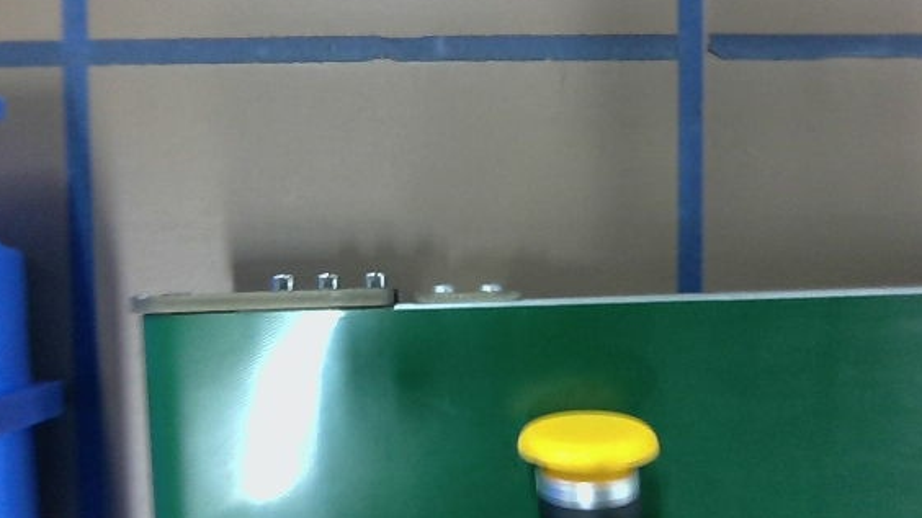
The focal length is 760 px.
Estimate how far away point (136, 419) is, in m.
0.30
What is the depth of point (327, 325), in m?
0.23
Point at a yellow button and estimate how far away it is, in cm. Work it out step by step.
Position in the image: (584, 443)
Opposite edges: (519, 445), (657, 445)
Apparent span = 657 − 519 = 138 px
Physical span ≈ 4.2 cm
Depth = focal length × physical span ÷ apparent span = 760 × 4.2 ÷ 138 = 23.1 cm
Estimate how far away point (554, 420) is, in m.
0.23
